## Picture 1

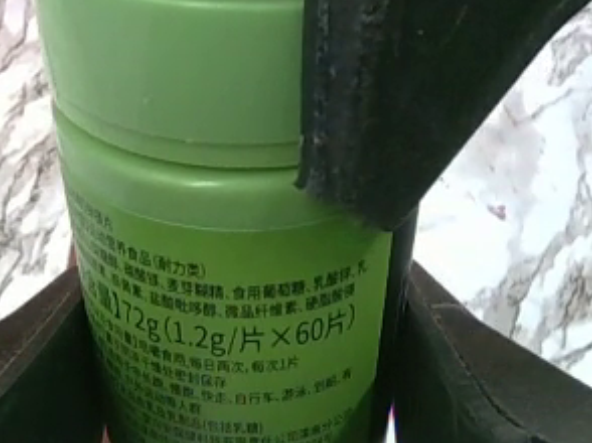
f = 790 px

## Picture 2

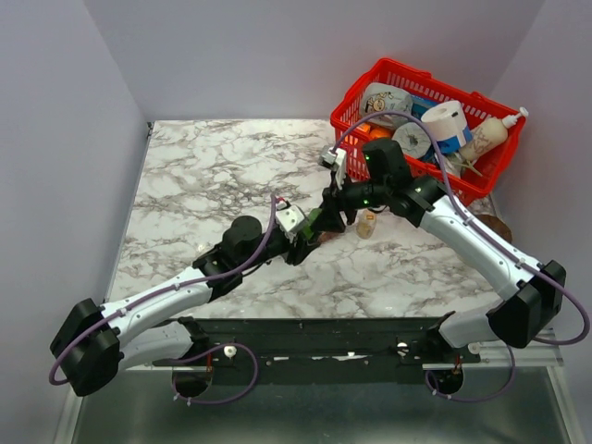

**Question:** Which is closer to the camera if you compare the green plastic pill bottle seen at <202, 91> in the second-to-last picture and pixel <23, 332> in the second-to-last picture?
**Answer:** The green plastic pill bottle seen at <202, 91> in the second-to-last picture.

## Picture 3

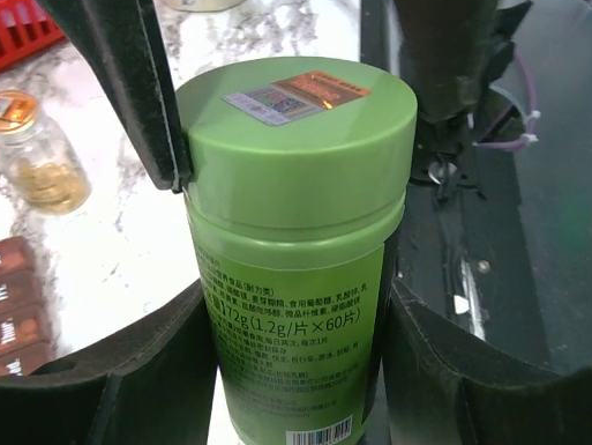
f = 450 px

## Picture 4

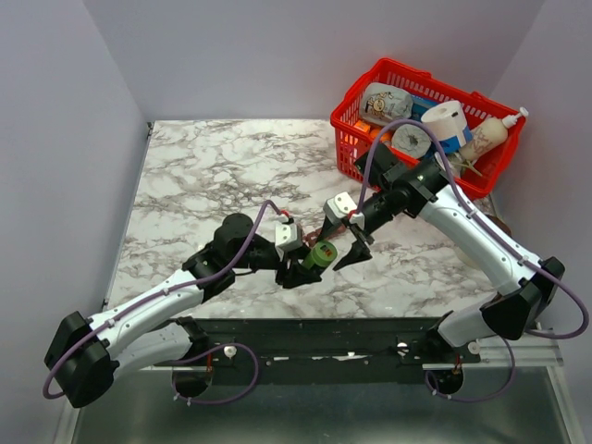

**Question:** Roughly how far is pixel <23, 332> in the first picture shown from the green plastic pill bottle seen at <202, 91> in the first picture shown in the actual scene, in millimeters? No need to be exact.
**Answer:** Approximately 48 millimeters.

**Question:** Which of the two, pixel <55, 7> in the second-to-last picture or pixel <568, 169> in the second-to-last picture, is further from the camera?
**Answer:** Pixel <568, 169> in the second-to-last picture.

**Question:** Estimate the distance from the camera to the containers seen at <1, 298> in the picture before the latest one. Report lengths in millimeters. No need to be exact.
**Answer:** Approximately 315 millimeters.

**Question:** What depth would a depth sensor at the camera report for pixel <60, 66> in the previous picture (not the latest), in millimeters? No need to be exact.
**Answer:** Approximately 460 millimeters.

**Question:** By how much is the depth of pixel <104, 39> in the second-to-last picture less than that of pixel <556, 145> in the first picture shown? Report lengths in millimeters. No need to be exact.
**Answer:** 313 millimeters.

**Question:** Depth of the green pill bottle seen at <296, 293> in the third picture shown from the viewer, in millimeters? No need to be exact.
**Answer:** Approximately 90 millimeters.

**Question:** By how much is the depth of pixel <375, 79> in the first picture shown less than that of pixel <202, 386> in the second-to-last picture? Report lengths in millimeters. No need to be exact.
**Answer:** 48 millimeters.

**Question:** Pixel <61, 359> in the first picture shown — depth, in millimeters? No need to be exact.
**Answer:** Approximately 110 millimeters.

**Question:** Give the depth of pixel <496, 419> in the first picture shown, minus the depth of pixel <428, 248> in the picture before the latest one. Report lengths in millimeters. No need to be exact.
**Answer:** -314 millimeters.

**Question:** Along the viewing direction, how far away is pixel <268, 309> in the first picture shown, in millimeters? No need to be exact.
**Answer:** Approximately 95 millimeters.

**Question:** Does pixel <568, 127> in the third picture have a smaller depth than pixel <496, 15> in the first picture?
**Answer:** No.

